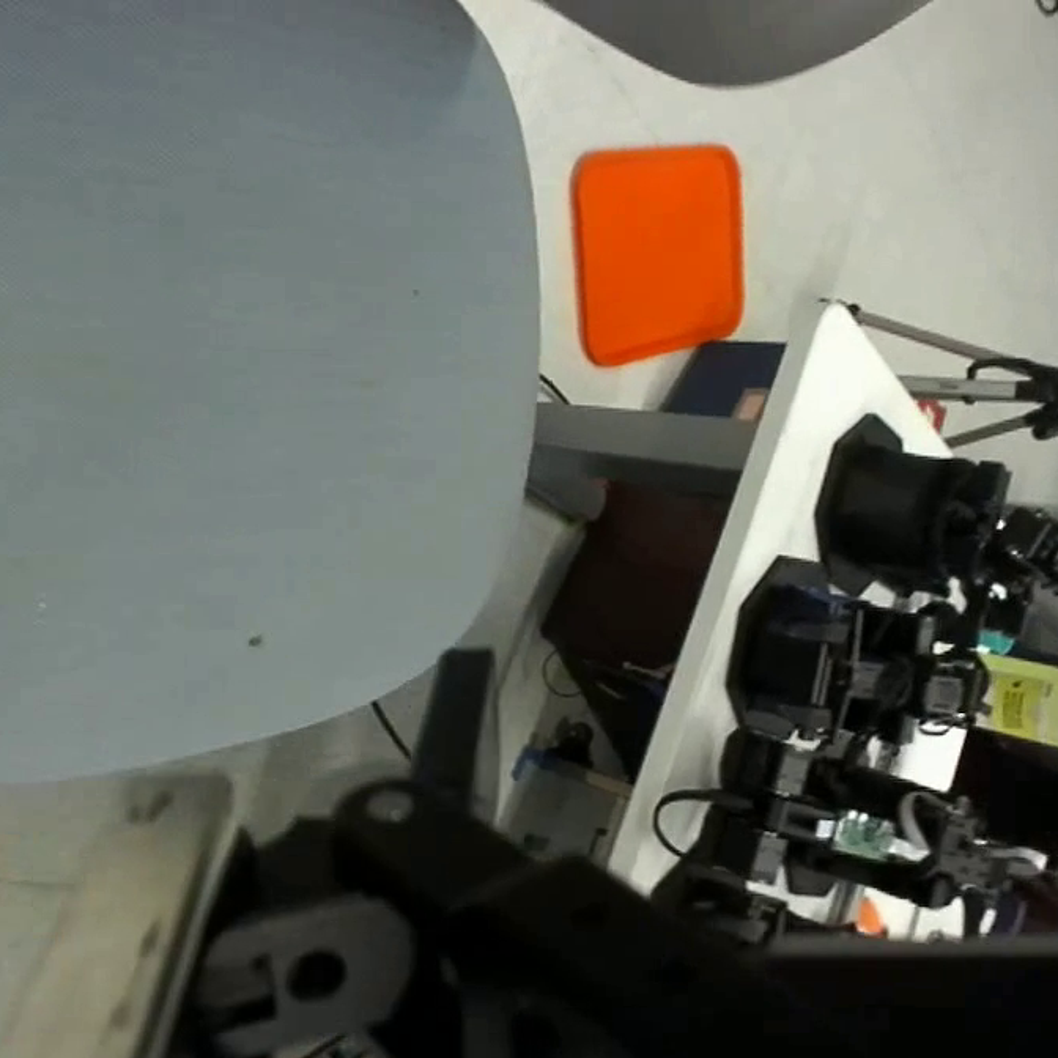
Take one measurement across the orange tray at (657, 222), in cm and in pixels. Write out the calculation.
Physical size ≈ 29.4 cm
Edges: (653, 150), (664, 351)
Size in the image = √((664 − 653)² + (351 − 150)²) = 201 px
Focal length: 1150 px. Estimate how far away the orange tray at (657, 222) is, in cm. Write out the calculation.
Depth = focal length × physical size ÷ size in the image = 1150 × 29.4 ÷ 201 = 168.2 cm
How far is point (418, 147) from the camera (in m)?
0.67
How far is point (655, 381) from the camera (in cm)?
180.2
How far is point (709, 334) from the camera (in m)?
1.87
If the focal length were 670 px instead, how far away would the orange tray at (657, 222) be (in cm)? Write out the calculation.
Depth = focal length × physical size ÷ size in the image = 670 × 29.4 ÷ 201 = 98.0 cm
